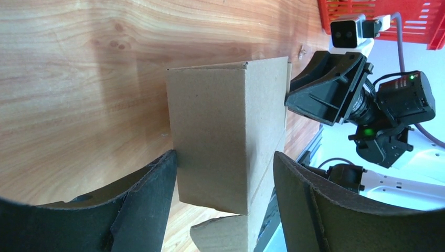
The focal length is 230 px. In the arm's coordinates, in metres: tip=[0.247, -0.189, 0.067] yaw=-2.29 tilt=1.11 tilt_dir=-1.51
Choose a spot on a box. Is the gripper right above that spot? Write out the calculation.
Box: pixel (225, 136)
Going straight down, the gripper lands at: (224, 154)
Gap right in the picture ≈ -0.013 m
Gap up in the picture ≈ 0.016 m
Picture right, in the arm's axes = (cos(yaw), sin(yaw)) = (cos(-2.29), sin(-2.29)) = (-0.659, -0.752)
Picture up, in the arm's axes = (-sin(yaw), cos(yaw)) = (0.752, -0.659)
Move = gap right × picture right + gap up × picture up = -0.013 × (-0.659, -0.752) + 0.016 × (0.752, -0.659) = (0.021, -0.001) m
Target = tip + move = (0.247, -0.189) + (0.021, -0.001) = (0.268, -0.190) m
Length of the move = √(0.021² + (-0.001)²) = 0.021 m
Lined up (within 0.02 m)? 0.021 ≥ 0.02, so no
